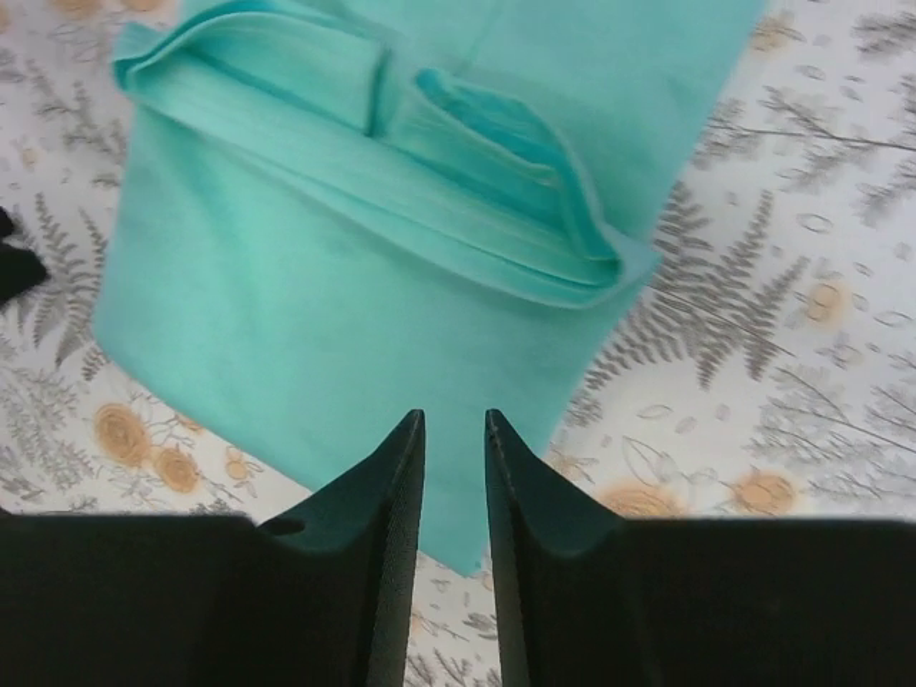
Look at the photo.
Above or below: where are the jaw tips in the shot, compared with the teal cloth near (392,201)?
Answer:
The jaw tips appear below the teal cloth near (392,201) in the shot.
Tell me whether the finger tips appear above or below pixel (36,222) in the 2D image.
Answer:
The finger tips appear below pixel (36,222) in the 2D image.
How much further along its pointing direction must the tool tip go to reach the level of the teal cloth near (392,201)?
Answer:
Around 9.8 cm to go.
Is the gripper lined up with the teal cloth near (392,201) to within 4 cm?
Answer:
Yes.
